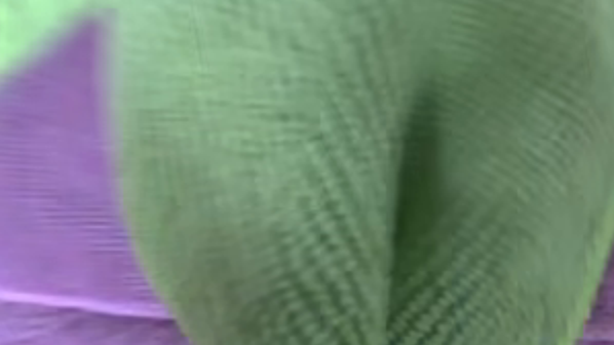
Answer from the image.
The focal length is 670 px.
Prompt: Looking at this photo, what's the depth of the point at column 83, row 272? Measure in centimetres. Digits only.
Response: 18.2

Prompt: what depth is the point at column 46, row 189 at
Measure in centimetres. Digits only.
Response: 18.4

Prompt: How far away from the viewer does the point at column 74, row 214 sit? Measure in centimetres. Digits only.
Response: 18.2

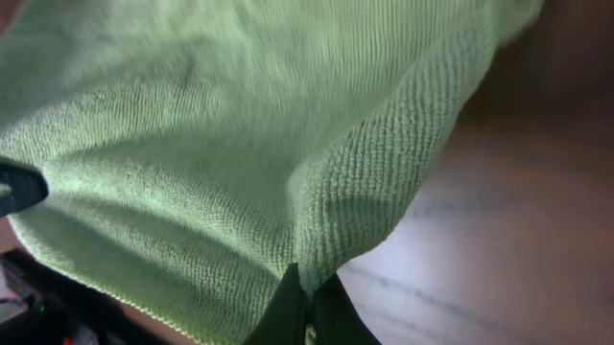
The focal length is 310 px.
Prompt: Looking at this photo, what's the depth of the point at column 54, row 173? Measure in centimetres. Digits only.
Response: 18.3

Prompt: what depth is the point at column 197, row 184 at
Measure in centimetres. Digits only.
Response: 15.9

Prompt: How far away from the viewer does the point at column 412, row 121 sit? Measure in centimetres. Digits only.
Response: 9.5

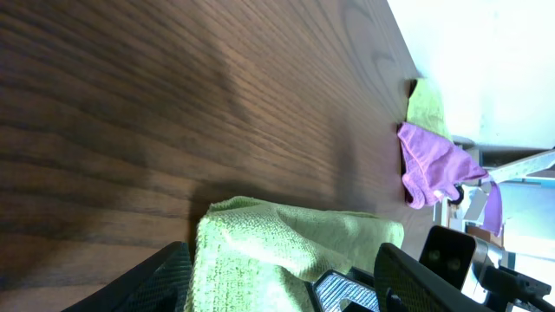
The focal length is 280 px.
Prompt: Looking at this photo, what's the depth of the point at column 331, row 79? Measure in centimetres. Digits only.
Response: 26.4

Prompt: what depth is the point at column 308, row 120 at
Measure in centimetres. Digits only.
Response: 23.2

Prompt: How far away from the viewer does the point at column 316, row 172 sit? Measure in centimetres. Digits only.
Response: 24.7

